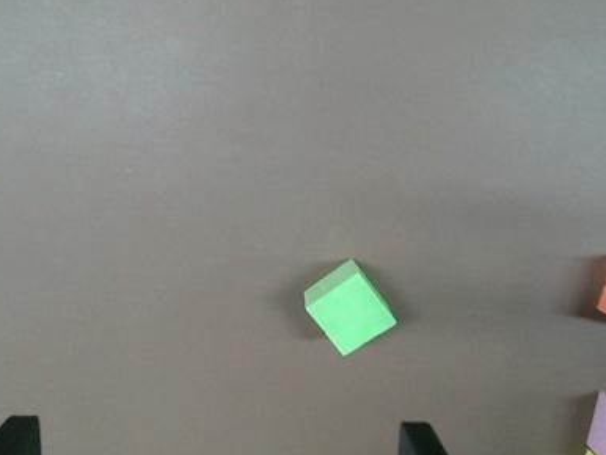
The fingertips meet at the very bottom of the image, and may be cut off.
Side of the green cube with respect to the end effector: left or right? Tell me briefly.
Hmm, right.
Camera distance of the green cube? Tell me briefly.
That's 56.0 cm.
